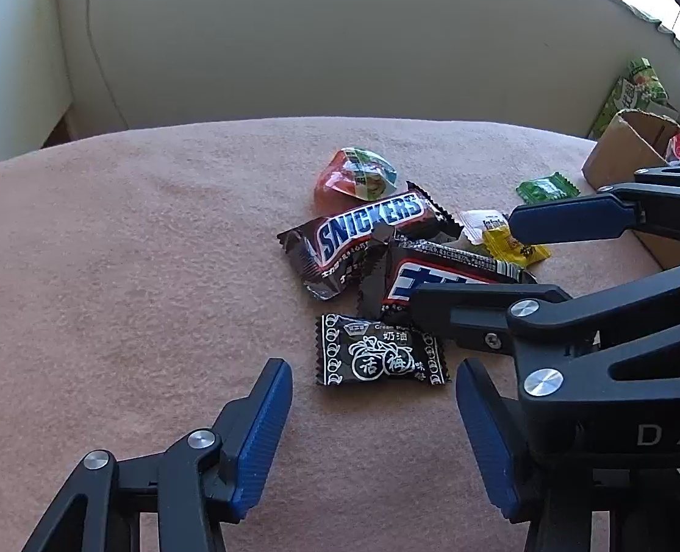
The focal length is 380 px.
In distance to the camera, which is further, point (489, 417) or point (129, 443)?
point (129, 443)

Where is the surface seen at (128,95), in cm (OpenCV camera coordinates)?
(-36.9, -30.1, 51.3)

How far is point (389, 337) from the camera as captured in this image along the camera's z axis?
0.447 ft

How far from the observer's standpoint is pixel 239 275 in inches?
6.17

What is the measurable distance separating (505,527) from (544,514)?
72mm

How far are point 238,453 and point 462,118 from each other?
78.5 centimetres

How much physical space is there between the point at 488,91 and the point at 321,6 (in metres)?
0.39

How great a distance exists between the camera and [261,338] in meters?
0.14

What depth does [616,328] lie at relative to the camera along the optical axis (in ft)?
0.21

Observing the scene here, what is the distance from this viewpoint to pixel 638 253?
197 mm

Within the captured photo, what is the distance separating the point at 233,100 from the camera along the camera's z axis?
0.58 m

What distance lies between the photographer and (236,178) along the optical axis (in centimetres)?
19.4

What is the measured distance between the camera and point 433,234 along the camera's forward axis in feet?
0.55

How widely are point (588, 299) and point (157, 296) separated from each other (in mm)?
152

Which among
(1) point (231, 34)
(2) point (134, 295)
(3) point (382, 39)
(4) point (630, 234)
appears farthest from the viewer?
(3) point (382, 39)

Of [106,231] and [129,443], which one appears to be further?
[106,231]

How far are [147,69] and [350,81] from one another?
35.3 centimetres

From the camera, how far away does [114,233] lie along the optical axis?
0.16 m

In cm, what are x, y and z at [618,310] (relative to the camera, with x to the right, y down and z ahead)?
(5.6, 0.7, 6.1)

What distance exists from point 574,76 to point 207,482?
943 mm

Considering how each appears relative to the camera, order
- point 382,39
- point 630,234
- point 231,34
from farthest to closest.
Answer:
point 382,39, point 231,34, point 630,234

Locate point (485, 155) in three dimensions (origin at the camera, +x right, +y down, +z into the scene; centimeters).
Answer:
(10.0, -8.4, 23.8)

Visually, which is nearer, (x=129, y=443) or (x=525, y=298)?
(x=525, y=298)
